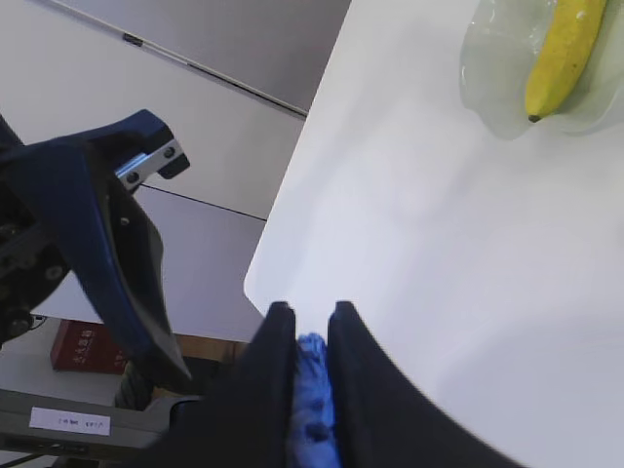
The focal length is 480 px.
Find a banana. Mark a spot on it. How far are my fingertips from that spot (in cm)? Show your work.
Where the fingertips would meet: pixel (309, 315), depth: about 12.1 cm
Banana: pixel (561, 50), depth: about 43.4 cm
Forward = object depth - fingertip depth = 43.4 - 12.1 = 31.3 cm
Right of the fingertips: about 22.3 cm
Down from the fingertips: about -17.4 cm
Total distance = sqrt(forward^2 + right^2 + down^2) = sqrt(31.3^2 + 22.3^2 + (-17.4)^2) = 42.2 cm
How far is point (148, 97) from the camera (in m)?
1.302
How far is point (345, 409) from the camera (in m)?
0.080
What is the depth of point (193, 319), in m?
1.491
